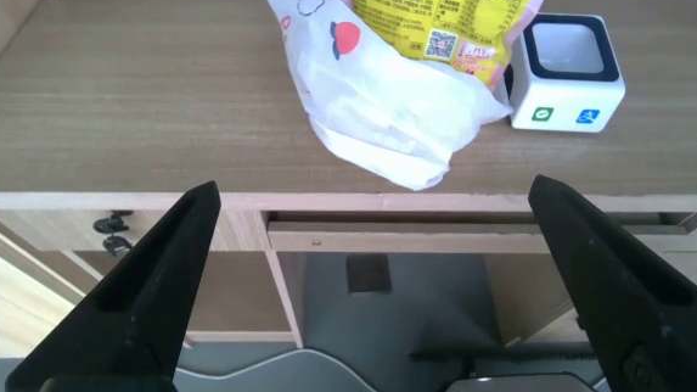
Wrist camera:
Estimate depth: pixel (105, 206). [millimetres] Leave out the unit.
349
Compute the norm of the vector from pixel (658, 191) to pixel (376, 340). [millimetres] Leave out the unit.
690
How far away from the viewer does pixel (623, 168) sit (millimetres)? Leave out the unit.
395
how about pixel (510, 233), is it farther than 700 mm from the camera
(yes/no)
No.
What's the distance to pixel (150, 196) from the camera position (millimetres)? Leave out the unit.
343
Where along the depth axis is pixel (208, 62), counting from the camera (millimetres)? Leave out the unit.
444
